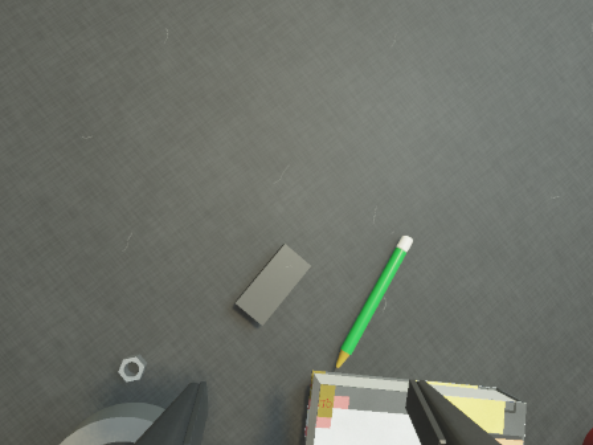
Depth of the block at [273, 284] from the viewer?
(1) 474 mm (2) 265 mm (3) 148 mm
2

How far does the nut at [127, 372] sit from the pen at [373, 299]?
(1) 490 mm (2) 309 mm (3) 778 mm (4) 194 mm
4

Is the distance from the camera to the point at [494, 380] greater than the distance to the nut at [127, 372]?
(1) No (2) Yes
2

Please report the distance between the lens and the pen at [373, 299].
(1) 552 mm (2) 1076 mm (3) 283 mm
3

